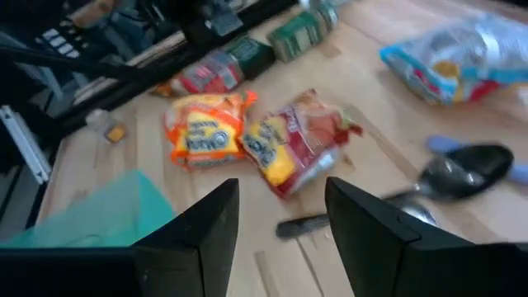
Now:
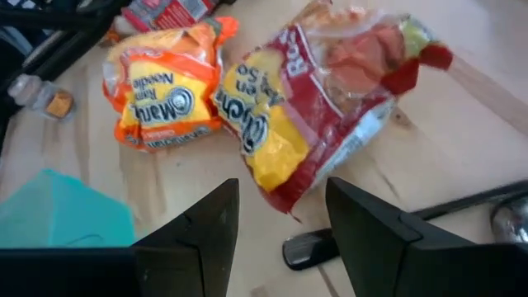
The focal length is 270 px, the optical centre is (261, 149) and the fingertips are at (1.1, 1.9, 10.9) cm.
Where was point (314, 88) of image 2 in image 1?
[301, 138]
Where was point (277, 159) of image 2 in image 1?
[279, 171]
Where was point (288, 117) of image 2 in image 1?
[286, 151]
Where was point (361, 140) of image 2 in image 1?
[323, 167]
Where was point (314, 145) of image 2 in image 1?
[298, 166]
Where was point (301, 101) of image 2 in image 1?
[294, 144]
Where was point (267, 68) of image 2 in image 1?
[277, 126]
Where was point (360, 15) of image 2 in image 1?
[324, 107]
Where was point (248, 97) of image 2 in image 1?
[265, 140]
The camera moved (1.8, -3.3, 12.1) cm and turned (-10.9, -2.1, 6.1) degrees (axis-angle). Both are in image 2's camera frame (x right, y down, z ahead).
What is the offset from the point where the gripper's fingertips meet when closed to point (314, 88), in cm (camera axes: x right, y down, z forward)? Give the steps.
Same point in image 1: (301, 138)
Lens distortion: small
With the camera's turn undone = (301, 138) rotated by (10.9, 2.1, -6.1) degrees = (308, 80)
Disparity in y = 80 - 88 = -8 px, too small to triangulate
Depth ≈ 12.3 cm
Right of the camera = (x - centre x) * depth / focal length = (314 - 261) * 12.3 / 270 = 2.4 cm
Down from the camera = (y - centre y) * depth / focal length = (88 - 149) * 12.3 / 270 = -2.8 cm
From the fingertips = (right, down, depth) - fingertips = (2.4, -2.8, 12.3) - (1.1, 1.9, 10.9) = (1.3, -4.7, 1.4) cm
Between the fingers? no
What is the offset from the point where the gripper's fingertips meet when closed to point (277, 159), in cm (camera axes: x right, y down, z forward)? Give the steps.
Same point in image 1: (279, 171)
Lens distortion: small
With the camera's turn undone = (279, 171) rotated by (10.9, 2.1, -6.1) degrees = (289, 117)
Disparity in y = 117 - 159 = -42 px
Pixels from centre = 117 - 149 = -32 px
Depth = (focal length * move down - pixels from centre * move ahead) / disparity = (270 * (-3.3) - (-32) * 12.1) / (-42) = (-891 - (-387.2)) / (-42) = -503.8 / (-42) = 12.0 cm
Right of the camera = (x - centre x) * depth / focal length = (277 - 261) * 12.0 / 270 = 0.7 cm
Down from the camera = (y - centre y) * depth / focal length = (159 - 149) * 12.0 / 270 = 0.4 cm
From the fingertips = (right, down, depth) - fingertips = (0.7, 0.4, 12.0) - (1.1, 1.9, 10.9) = (-0.4, -1.5, 1.1) cm
Between the fingers? no
